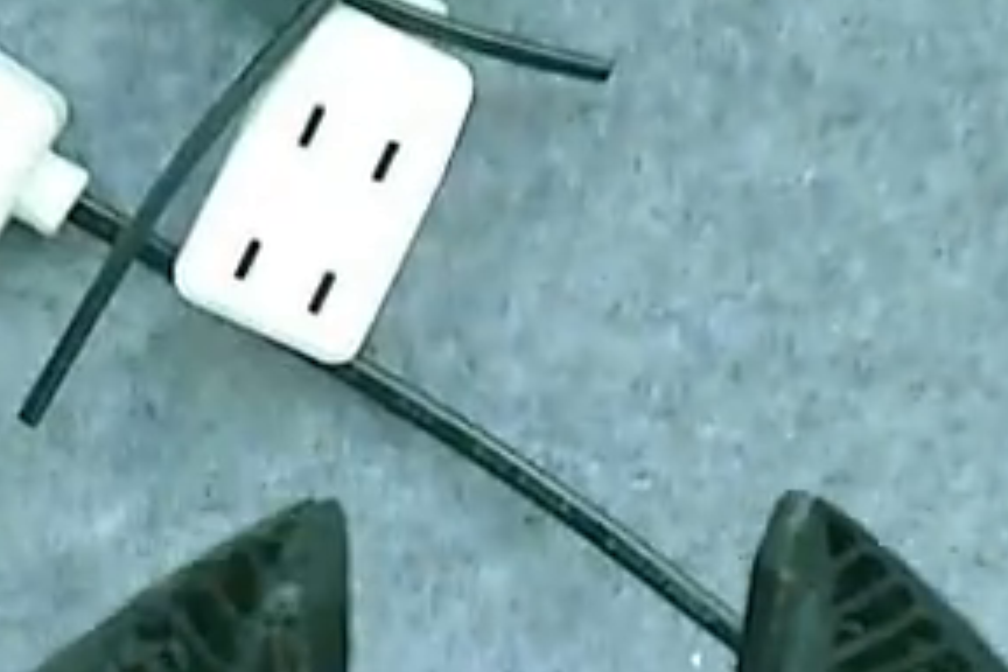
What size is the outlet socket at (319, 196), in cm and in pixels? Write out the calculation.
Physical size ≈ 5.0 cm
Endpoints: (256, 331), (397, 33)
Size in the image = √((397 − 256)² + (331 − 33)²) = 330 px
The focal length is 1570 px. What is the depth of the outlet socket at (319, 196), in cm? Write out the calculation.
Distance from the camera = focal length × physical size / size in the image = 1570 × 5.0 / 330 = 23.8 cm
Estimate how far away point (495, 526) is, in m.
0.26
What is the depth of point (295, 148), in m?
0.24
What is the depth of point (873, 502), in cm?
26.6
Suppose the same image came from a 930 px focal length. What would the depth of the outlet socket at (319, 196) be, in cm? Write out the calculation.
Distance from the camera = focal length × physical size / size in the image = 930 × 5.0 / 330 = 14.1 cm
